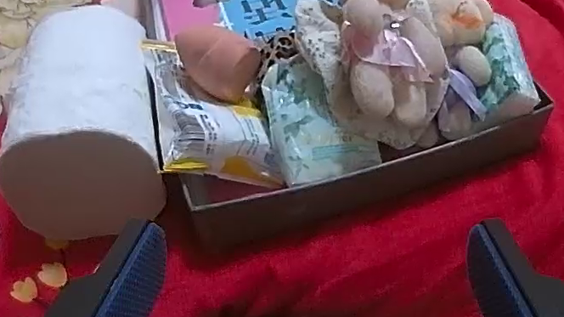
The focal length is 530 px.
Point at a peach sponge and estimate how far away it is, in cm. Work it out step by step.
Pixel: (216, 54)
Opposite edges: (174, 40), (253, 80)
Apparent span = sqrt((253 - 174)^2 + (80 - 40)^2) = 89 px
Physical span: about 5.3 cm
Distance = focal length * physical span / apparent span = 530 * 5.3 / 89 = 31.6 cm
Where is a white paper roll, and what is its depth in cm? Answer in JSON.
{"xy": [80, 114], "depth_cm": 24.2}
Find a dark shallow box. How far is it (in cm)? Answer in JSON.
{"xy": [356, 199], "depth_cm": 28.0}
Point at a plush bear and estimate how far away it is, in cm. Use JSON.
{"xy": [386, 37], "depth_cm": 26.7}
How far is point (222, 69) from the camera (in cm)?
29.5
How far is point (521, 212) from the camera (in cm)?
28.9
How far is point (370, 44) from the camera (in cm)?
26.6
